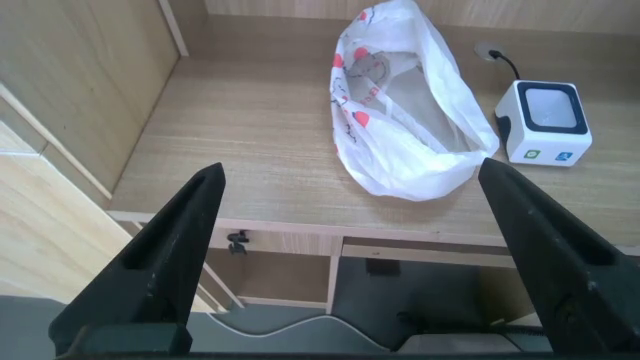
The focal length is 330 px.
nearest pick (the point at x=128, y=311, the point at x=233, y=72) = The point at x=128, y=311
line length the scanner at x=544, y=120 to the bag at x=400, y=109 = 20.1 cm
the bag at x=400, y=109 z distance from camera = 52.9 cm
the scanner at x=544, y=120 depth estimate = 45.9 cm
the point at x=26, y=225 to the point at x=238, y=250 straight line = 33.5 cm
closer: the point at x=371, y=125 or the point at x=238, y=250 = The point at x=371, y=125
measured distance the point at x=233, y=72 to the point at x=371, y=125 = 30.0 cm
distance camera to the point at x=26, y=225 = 50.0 cm
